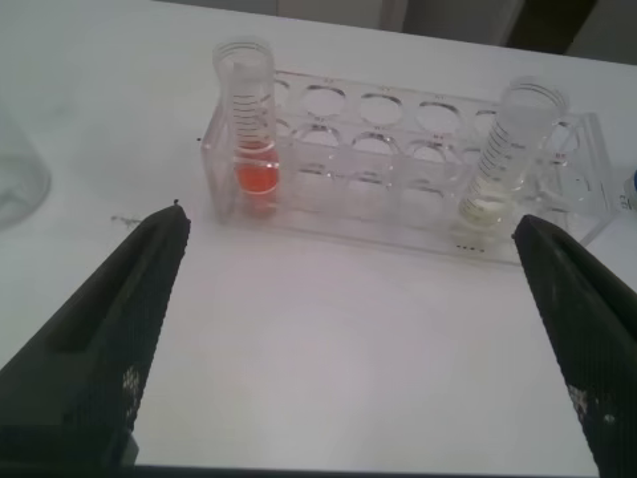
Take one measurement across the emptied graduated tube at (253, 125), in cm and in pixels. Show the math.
Real span: about 2.8 cm
Opposite edges: (228, 130), (275, 121)
Span in pixels = sqrt((275 - 228)^2 + (130 - 121)^2) = 48 px
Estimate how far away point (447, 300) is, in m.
0.277
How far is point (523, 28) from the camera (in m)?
1.630
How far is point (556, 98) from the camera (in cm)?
20.4
